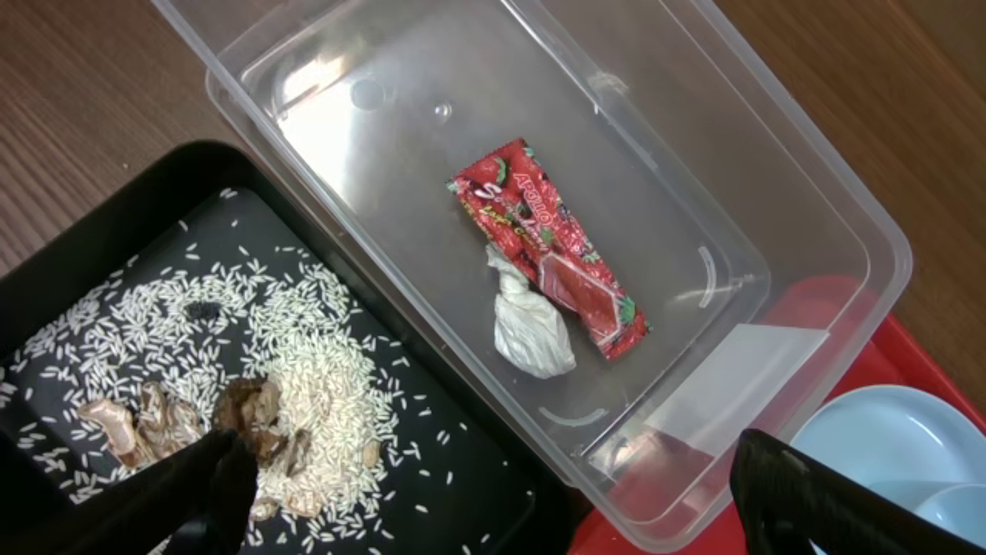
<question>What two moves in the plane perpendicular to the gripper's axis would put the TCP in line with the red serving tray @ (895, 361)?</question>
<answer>27 cm to the right, 12 cm down</answer>
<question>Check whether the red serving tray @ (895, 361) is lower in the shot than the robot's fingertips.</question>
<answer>no</answer>
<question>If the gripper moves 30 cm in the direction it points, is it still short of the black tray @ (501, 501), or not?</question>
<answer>no</answer>
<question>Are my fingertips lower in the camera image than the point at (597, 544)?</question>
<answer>no</answer>
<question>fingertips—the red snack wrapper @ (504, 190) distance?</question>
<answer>20 cm</answer>
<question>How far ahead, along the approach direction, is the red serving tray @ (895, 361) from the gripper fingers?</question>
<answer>20 cm</answer>
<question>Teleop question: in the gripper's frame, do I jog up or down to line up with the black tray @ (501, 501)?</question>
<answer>down</answer>
